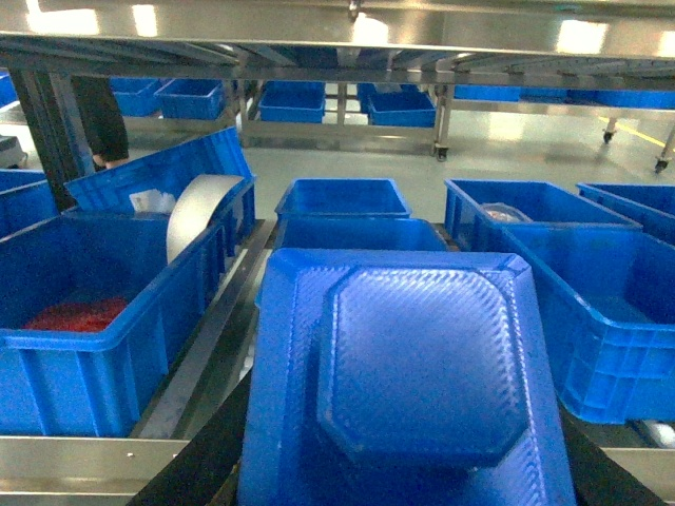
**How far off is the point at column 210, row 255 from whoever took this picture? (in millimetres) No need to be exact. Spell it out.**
eight hundred eighty-two millimetres

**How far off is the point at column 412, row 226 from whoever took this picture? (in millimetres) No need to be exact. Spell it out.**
nine hundred fifty-seven millimetres

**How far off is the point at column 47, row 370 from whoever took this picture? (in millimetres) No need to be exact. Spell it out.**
four hundred eighty-three millimetres

